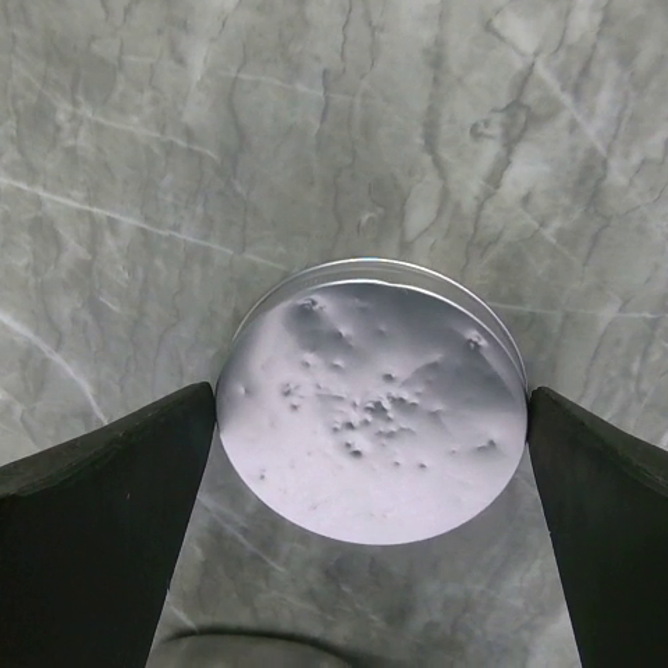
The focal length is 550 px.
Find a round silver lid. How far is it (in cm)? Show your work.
Pixel: (372, 400)
Endpoints: (217, 402), (525, 402)
Size in the image = 525 − 217 = 308 px
True size ≈ 7.8 cm
Depth = focal length × true size ÷ size in the image = 550 × 7.8 ÷ 308 = 13.9 cm
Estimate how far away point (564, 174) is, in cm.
12.8
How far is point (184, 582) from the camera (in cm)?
19.4
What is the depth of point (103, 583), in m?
0.094
